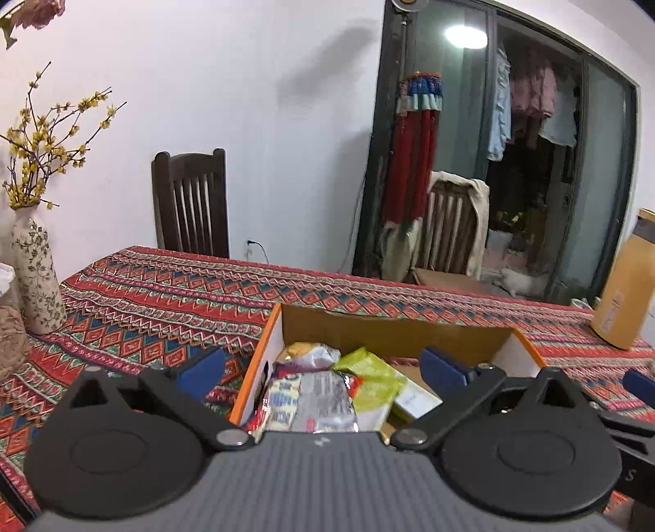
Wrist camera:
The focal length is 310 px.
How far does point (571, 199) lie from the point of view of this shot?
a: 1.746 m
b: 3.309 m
a: 1.746 m
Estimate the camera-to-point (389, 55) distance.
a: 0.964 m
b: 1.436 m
b: 1.436 m
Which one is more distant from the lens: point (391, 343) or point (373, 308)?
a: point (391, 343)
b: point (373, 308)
b: point (373, 308)
